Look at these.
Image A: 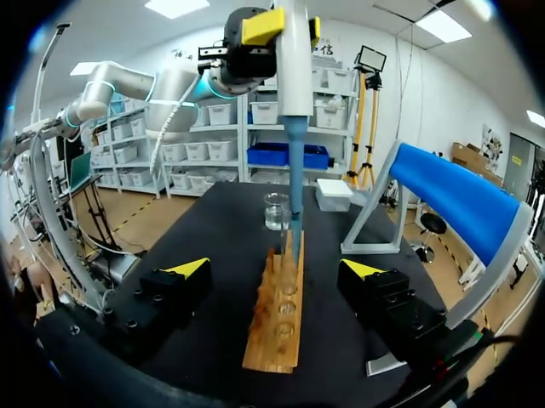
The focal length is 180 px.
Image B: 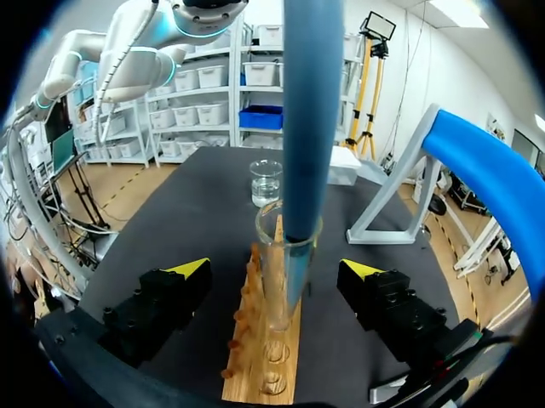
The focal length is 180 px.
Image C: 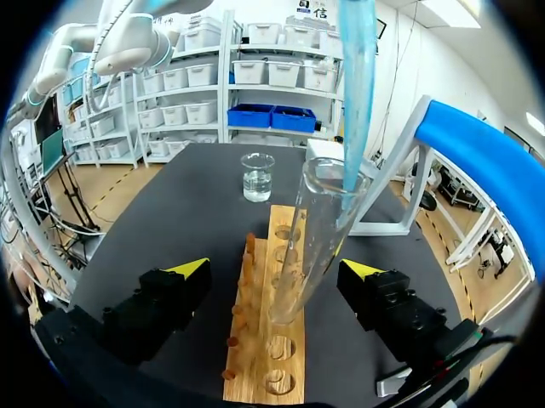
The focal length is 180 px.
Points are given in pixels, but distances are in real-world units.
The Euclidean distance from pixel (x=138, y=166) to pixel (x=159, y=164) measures 0.378 meters.
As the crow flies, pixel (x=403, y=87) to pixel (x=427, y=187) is 1.402 meters.
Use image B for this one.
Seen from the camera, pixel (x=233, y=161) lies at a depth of 0.553 meters.
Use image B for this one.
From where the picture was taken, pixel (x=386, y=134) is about 1.998 meters away.
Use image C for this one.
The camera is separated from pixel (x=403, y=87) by 1.633 meters.
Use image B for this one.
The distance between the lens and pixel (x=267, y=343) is 0.156 meters.
